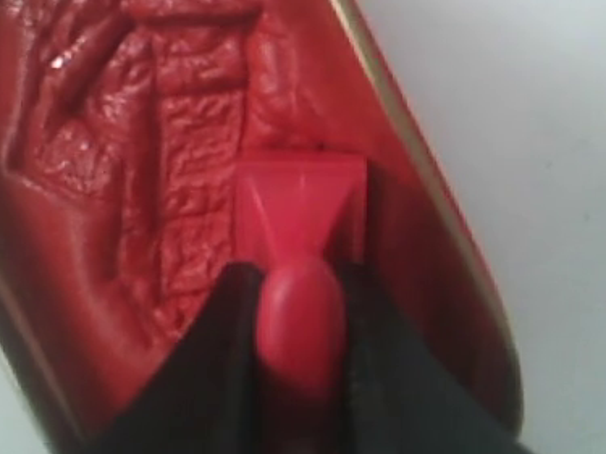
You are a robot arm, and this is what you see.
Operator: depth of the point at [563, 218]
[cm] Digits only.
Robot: 18.0
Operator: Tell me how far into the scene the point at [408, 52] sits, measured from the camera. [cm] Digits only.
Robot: 17.0
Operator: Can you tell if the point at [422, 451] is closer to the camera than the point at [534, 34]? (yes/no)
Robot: yes
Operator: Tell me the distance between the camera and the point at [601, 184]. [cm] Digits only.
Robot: 17.9
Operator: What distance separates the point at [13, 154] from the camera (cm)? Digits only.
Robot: 14.7
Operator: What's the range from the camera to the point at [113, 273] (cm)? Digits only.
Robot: 14.9
